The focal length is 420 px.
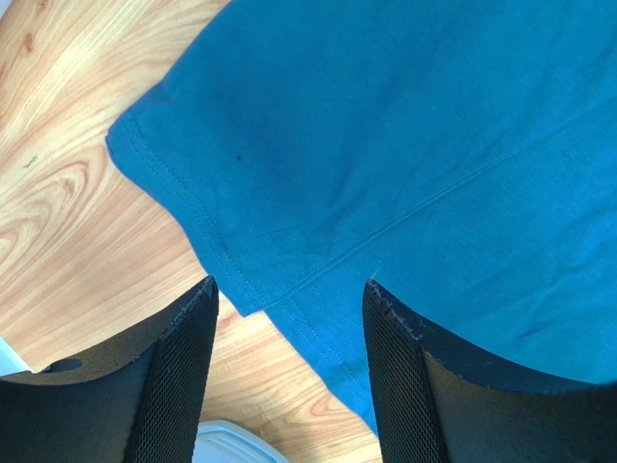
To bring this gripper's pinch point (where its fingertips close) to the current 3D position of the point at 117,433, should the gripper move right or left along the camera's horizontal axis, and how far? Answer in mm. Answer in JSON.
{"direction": "left", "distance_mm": 22}

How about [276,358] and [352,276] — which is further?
[276,358]

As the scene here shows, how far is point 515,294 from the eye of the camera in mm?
219

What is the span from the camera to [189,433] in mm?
108

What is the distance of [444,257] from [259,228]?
0.100m

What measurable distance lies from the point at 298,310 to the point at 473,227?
0.106 m

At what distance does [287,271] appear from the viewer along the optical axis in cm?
23.8

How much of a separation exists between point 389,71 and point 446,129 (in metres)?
0.038

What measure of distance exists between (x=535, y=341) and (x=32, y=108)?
1.003 ft

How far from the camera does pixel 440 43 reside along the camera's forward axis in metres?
0.185

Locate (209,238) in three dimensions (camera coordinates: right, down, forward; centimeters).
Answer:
(-5.7, 0.4, 23.8)

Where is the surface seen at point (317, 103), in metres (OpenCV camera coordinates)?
(0.004, -0.062, 0.202)

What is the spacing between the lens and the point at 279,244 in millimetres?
232

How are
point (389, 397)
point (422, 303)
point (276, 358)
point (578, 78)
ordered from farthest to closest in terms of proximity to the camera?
1. point (276, 358)
2. point (422, 303)
3. point (578, 78)
4. point (389, 397)

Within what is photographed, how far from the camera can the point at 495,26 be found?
17.9 centimetres

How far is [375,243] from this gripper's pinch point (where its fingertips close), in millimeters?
86

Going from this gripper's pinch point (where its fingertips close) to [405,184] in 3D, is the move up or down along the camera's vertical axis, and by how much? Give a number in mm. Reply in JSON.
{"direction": "up", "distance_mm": 44}

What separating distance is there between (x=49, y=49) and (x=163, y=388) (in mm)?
211

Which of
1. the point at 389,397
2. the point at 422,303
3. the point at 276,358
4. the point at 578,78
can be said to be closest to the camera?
the point at 389,397

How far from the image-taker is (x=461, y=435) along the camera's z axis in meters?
0.063

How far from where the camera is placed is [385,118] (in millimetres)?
200

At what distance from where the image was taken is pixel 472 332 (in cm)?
23.1

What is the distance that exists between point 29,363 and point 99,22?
250 mm

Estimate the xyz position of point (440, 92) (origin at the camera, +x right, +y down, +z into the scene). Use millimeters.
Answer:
(60, -63, 192)

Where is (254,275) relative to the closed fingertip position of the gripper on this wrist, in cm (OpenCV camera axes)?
(-2.5, 0.5, 9.3)

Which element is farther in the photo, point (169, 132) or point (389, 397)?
point (169, 132)

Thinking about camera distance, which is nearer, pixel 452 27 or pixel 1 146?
pixel 452 27
